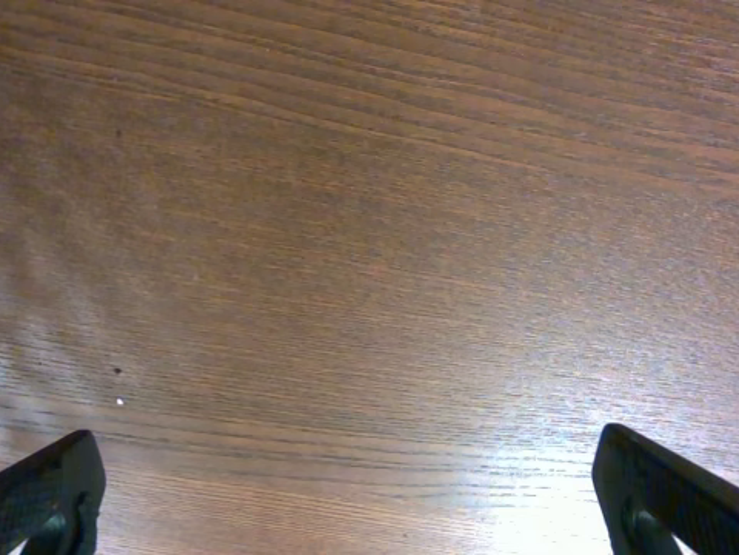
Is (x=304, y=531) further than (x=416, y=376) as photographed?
Yes

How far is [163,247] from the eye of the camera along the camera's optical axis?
21.3cm

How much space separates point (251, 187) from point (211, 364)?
0.277 feet

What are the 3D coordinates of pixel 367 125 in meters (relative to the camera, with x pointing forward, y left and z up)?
(0.202, 0.001, 0.061)

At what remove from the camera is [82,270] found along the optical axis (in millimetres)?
214

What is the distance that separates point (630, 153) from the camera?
0.210 meters

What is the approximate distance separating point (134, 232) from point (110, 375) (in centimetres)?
7.1

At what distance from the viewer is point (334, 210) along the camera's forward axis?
0.693ft

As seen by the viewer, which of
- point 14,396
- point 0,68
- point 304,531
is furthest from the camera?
point 304,531

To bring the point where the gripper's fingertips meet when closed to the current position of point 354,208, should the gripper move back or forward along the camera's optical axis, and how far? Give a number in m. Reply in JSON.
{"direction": "forward", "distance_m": 0.117}

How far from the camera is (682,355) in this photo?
237 millimetres

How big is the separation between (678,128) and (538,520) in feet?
0.652

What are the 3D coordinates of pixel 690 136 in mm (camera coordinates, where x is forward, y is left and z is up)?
(209, -132, 58)

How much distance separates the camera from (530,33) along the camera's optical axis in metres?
0.195

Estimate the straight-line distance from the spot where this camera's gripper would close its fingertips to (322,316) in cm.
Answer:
13.2

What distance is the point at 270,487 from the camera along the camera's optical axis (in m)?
0.249

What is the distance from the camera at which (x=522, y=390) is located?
239 millimetres

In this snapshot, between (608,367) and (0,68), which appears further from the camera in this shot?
(608,367)

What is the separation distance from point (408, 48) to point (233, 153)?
0.081 m

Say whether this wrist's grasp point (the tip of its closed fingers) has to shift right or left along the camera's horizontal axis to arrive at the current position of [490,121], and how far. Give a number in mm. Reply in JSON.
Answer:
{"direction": "right", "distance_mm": 53}

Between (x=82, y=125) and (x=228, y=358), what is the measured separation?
0.116 meters

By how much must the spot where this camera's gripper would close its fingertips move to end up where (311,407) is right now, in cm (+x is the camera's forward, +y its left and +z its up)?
(14.2, 2.3, -2.8)

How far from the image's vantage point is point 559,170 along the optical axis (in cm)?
21.1

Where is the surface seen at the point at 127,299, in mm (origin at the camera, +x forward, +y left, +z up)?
(218, 108, -10)

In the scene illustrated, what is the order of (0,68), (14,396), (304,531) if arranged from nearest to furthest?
(0,68) → (14,396) → (304,531)

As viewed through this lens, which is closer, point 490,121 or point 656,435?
point 490,121

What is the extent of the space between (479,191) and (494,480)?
14.5 cm
